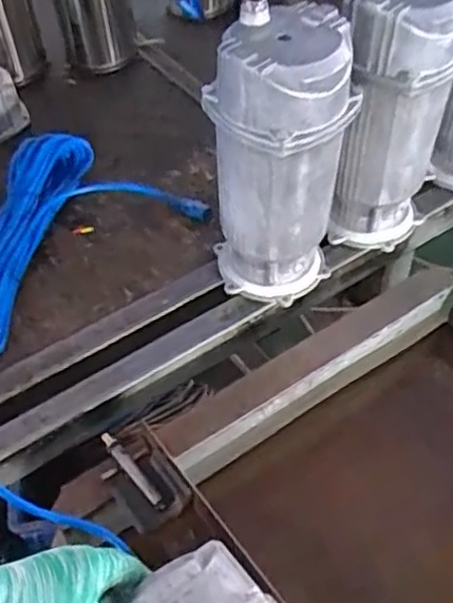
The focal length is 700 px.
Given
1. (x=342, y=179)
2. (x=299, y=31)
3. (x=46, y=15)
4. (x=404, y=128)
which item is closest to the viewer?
(x=299, y=31)

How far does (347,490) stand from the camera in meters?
0.813

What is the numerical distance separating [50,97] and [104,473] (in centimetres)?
69.0

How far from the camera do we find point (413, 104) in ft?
2.391

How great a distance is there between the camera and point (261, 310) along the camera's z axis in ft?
2.706

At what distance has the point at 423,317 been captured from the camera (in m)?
0.867

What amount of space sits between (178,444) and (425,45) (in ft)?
1.493

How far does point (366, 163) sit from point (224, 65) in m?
0.230

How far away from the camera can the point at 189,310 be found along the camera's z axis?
83.2 cm

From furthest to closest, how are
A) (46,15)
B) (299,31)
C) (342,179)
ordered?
(46,15)
(342,179)
(299,31)

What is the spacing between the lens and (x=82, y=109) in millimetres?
1120

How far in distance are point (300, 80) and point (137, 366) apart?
1.126 feet

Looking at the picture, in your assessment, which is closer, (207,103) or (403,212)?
(207,103)

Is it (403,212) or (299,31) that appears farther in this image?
(403,212)

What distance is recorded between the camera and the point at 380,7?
67.5 centimetres

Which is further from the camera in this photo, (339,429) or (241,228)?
(339,429)

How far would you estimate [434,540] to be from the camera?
77.6 cm

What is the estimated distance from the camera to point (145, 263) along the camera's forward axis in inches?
34.11

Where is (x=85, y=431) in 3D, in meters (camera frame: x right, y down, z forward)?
(-0.156, 0.144, 0.755)

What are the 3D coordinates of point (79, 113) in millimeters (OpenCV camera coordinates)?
(-231, -294, 1110)

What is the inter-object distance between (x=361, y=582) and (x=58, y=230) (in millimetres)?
574

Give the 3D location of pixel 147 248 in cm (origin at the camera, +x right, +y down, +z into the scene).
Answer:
(-10.0, -6.7, 88.1)

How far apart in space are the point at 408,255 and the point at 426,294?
11.0 centimetres
